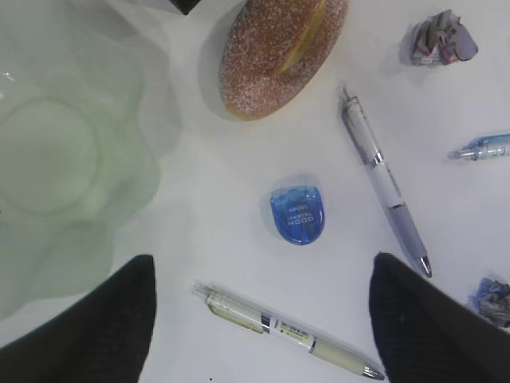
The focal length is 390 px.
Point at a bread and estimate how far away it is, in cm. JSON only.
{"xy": [281, 56], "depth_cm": 24.1}
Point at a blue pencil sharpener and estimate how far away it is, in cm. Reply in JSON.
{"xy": [297, 215], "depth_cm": 27.3}
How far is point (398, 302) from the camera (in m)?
0.10
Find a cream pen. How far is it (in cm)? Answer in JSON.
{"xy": [288, 330], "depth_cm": 28.2}
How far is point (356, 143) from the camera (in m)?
0.29
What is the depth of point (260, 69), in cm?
24.4
